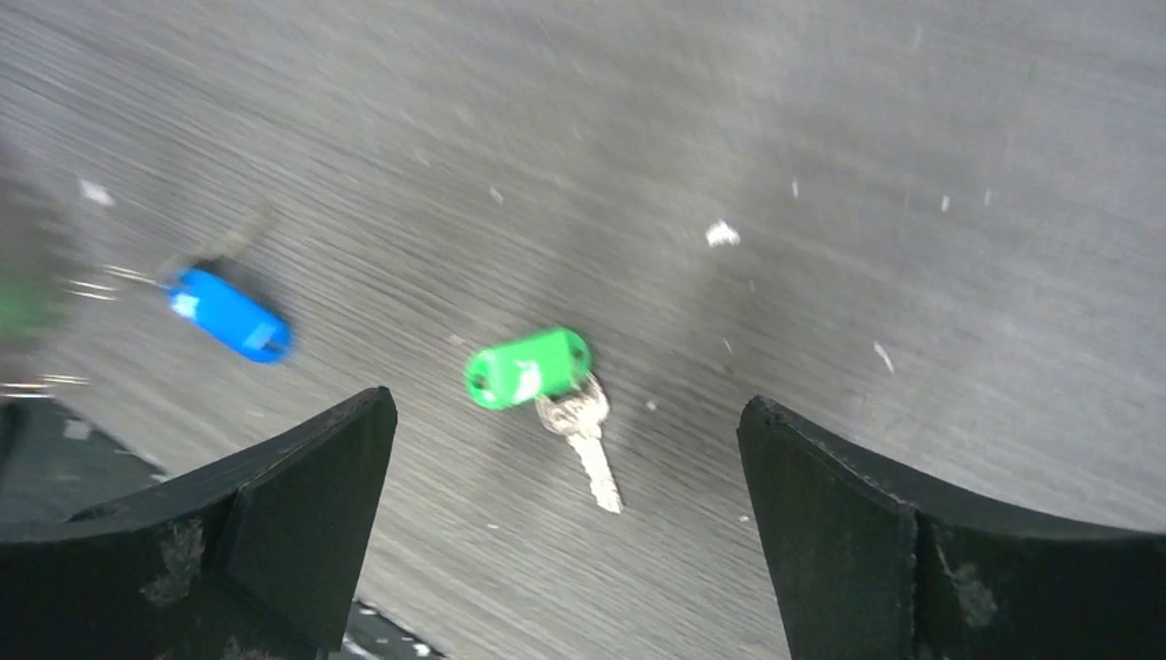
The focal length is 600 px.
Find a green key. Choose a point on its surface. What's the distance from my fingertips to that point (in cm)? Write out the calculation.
Where the fingertips would meet: at (563, 409), depth ≈ 14.9 cm
Green key: at (524, 370), depth ≈ 21.3 cm
Forward = object depth - fingertip depth = 21.3 - 14.9 = 6.4 cm
Right of the fingertips ≈ -1.5 cm
Down from the fingertips ≈ -0.6 cm
Straight-line distance = sqrt(forward^2 + right^2 + down^2) = sqrt(6.4^2 + (-1.5)^2 + (-0.6)^2) = 6.6 cm
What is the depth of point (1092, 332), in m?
0.17
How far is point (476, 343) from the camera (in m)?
0.23
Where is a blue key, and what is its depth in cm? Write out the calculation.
Location: (208, 301)
Edges: (216, 338), (244, 296)
Size in pixels = sqrt((244 - 216)^2 + (338 - 296)^2) = 50 px
Actual size ≈ 1.9 cm
Distance = focal length * actual size / size in pixels = 600 * 1.9 / 50 = 22.8 cm
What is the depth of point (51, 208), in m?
0.28
